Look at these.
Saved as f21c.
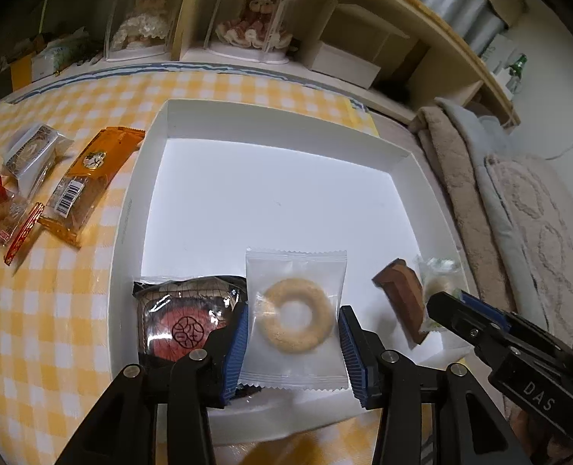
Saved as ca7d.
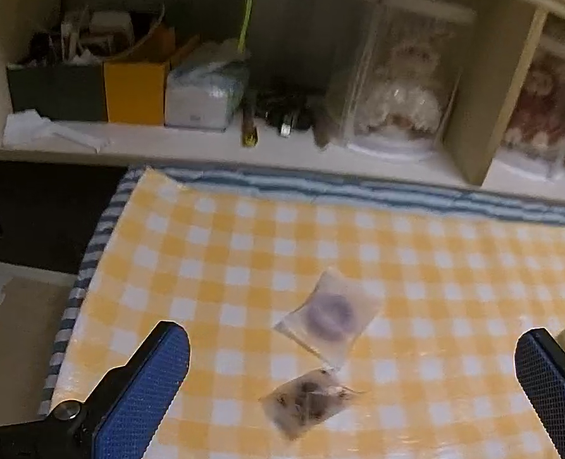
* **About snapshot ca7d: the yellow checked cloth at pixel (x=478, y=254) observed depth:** 37.6 centimetres
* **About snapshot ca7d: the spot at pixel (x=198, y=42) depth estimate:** 53.8 centimetres
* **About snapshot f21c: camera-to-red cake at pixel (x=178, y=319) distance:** 11.8 centimetres
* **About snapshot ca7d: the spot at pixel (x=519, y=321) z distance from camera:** 32.5 centimetres
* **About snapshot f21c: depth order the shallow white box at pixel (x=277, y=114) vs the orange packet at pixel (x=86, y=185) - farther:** the shallow white box
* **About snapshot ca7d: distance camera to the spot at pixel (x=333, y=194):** 41.0 centimetres
